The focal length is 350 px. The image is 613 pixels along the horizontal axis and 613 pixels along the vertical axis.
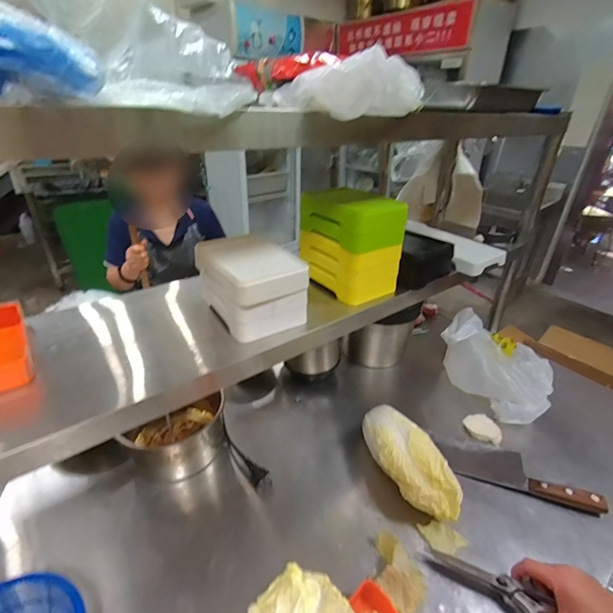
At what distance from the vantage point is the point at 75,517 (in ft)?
1.925

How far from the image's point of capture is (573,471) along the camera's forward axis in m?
0.674

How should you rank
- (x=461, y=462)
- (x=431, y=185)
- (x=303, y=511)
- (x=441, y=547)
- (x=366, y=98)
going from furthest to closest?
(x=431, y=185)
(x=461, y=462)
(x=303, y=511)
(x=441, y=547)
(x=366, y=98)

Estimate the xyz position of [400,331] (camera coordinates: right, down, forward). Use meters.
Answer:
(0.243, 0.064, 0.912)

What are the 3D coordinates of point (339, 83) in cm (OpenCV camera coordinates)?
(3.4, -23.3, 36.9)

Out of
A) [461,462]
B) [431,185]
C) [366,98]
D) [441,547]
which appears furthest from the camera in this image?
[431,185]

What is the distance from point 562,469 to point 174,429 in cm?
76.8

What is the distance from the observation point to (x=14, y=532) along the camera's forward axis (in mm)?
563

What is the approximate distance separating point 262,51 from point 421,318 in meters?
2.220

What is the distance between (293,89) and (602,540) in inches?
31.91

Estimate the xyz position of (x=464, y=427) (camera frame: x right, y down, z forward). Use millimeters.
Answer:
(334, 257, 746)

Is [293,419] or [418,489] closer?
[418,489]

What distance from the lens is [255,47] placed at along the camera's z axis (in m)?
2.324

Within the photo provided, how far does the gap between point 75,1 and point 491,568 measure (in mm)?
855

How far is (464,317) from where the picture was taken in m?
0.848

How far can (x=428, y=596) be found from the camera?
1.587 feet

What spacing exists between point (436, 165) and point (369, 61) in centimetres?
75.5

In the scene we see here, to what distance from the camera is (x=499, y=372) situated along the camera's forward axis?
2.530 feet

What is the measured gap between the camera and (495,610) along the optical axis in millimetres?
485

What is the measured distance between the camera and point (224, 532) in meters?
0.576

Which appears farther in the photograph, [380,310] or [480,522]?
[380,310]

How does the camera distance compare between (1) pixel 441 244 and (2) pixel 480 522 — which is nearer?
(2) pixel 480 522

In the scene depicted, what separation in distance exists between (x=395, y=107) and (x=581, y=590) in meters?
0.646
